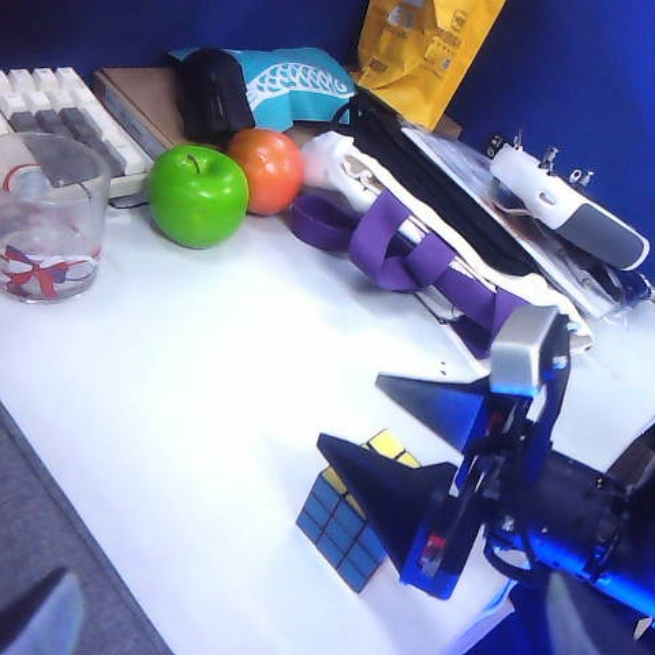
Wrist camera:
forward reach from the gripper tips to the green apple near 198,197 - 15.9 inches.
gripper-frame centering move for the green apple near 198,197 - 5.0 inches left / 2.5 inches down.
